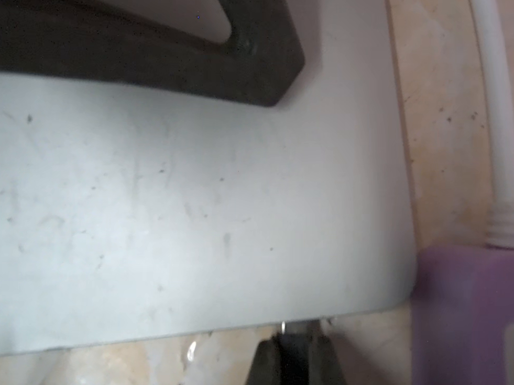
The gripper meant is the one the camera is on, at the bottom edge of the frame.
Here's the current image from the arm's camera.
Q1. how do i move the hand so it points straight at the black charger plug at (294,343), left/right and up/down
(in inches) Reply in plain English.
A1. Needs 0.0 inches to the right and 0.2 inches up to point at the black charger plug at (294,343).

